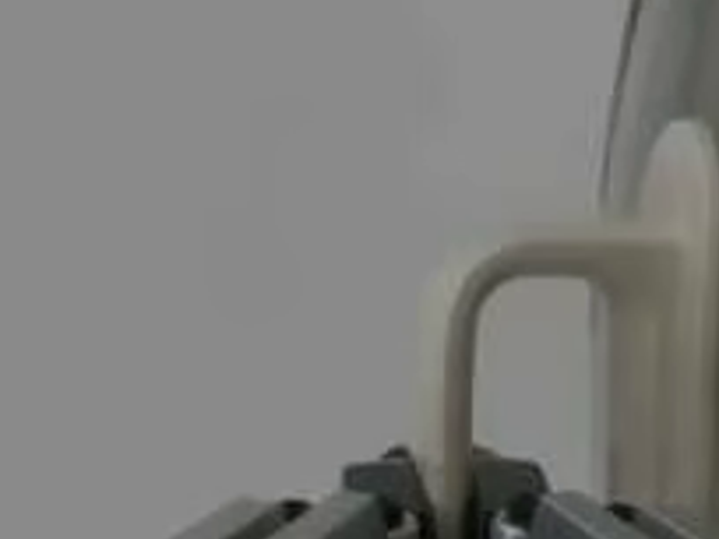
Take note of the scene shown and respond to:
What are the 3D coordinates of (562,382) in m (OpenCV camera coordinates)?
(0.090, 0.049, 0.519)

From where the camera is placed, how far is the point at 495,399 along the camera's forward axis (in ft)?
1.709

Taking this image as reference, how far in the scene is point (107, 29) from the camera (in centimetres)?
49.0

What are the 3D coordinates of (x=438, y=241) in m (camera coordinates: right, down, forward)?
(0.035, -0.013, 0.509)

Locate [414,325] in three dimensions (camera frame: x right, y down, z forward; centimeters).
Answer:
(2.4, 2.4, 51.1)

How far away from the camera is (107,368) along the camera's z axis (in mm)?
506

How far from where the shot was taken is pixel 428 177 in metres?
0.505

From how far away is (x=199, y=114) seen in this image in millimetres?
498

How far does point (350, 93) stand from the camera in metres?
0.499

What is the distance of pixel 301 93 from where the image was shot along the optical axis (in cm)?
49.8

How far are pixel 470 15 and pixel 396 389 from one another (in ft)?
0.544

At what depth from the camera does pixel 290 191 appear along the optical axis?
50.3cm

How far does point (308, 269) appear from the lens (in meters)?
0.507
